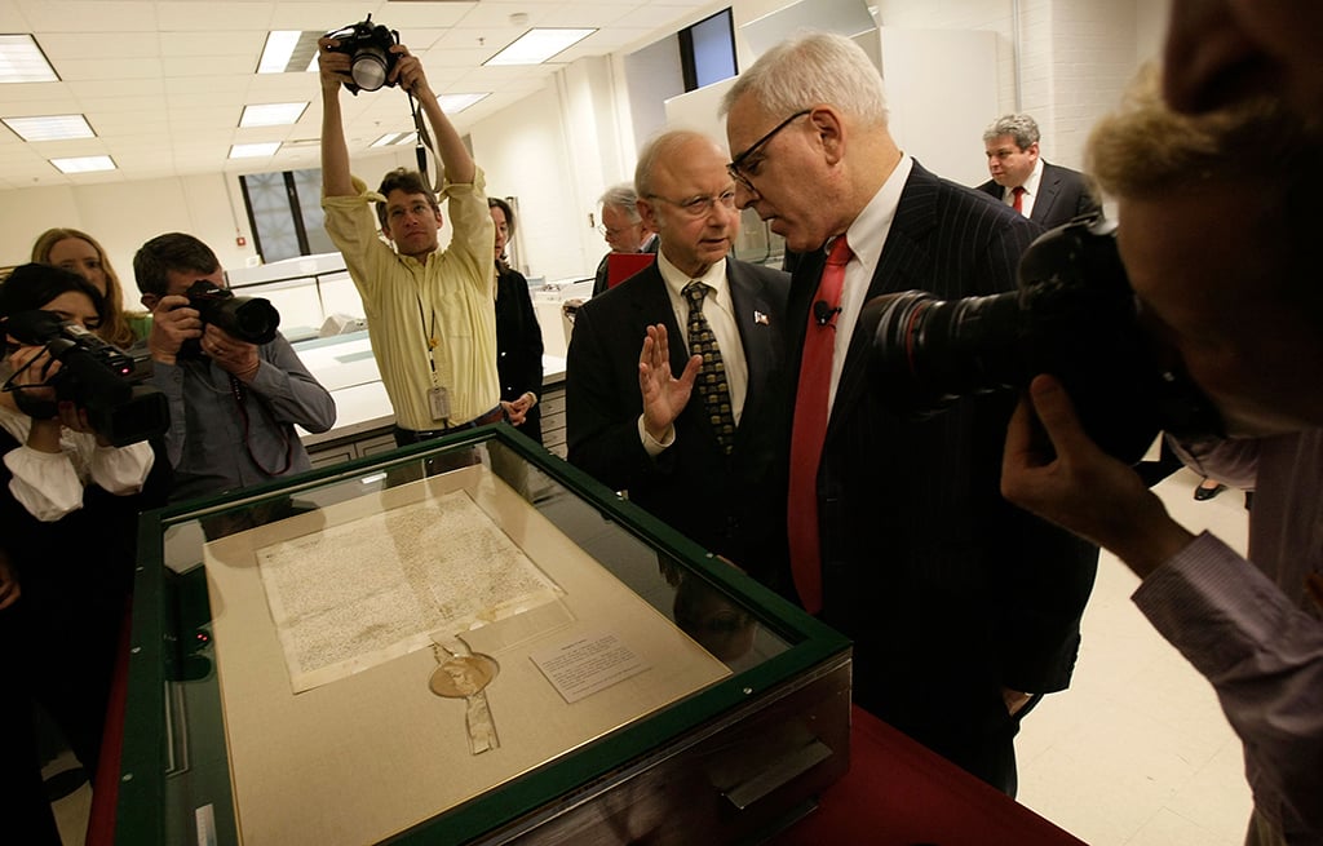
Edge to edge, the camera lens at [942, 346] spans 8.9 centimetres.
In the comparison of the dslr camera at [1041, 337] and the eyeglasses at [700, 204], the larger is the dslr camera.
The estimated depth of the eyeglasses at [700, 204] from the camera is 147.9 centimetres.
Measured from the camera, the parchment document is 104.3 centimetres away.
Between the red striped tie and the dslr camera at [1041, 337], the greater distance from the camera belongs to the red striped tie.
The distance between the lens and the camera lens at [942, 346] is 74.3 centimetres.
